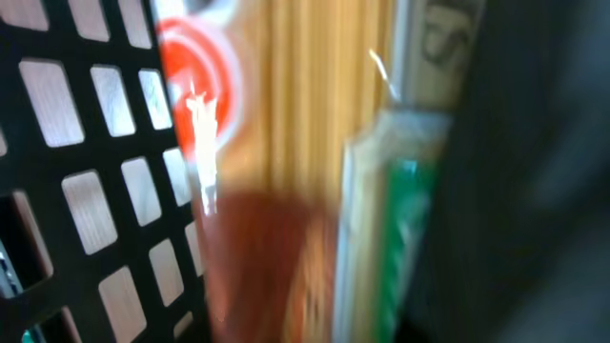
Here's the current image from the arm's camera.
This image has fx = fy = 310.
**Question:** Determine the additional camera distance of the surface at (145, 299) over the surface at (45, 327). I need it in cm.
**Answer:** About 3.3 cm.

**Question:** How far does the surface at (60, 79) lie from the point of view of this shot in cm?
**Answer:** It's 10.0 cm away.

**Question:** Am I right that the surface at (29, 259) is closer to the camera than the surface at (111, 240), or not?
**Answer:** Yes.

**Question:** Checking: how far is the surface at (45, 18) from my camera right now in cm?
**Answer:** That's 9.8 cm.

**Question:** From where this photo was taken, how far away is the surface at (15, 88) in cm?
**Answer:** Looks like 8.8 cm.

